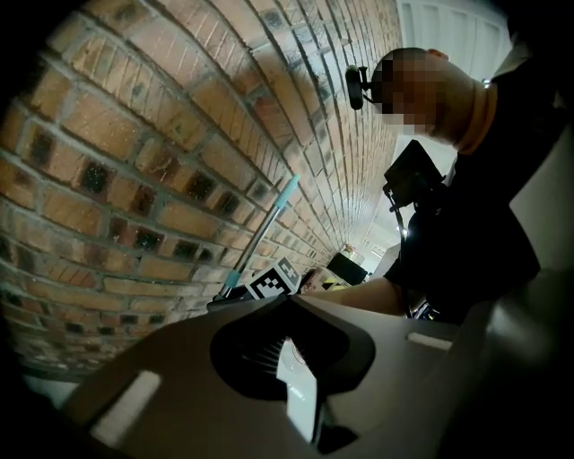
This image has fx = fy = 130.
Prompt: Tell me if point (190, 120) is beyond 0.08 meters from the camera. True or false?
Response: True.

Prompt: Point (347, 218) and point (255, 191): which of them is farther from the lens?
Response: point (347, 218)

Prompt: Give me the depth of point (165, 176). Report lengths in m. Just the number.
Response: 0.149

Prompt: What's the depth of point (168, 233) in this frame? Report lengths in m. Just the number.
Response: 0.191

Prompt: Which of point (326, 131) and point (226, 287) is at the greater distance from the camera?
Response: point (326, 131)

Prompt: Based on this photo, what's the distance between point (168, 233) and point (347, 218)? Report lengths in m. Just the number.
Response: 1.107

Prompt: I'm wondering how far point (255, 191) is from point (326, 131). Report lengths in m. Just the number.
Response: 0.280

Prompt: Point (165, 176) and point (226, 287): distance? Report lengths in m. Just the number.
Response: 0.244

